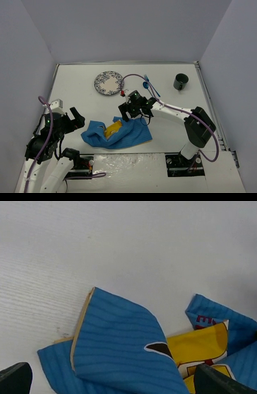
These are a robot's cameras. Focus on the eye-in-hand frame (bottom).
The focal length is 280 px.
The forward distance from the fingertips along the approach axis to the cloth at (125, 361) is 0.088 m.
The sideways correction needed to align the end effector with the cloth at (125, 361) is 0.009 m right.
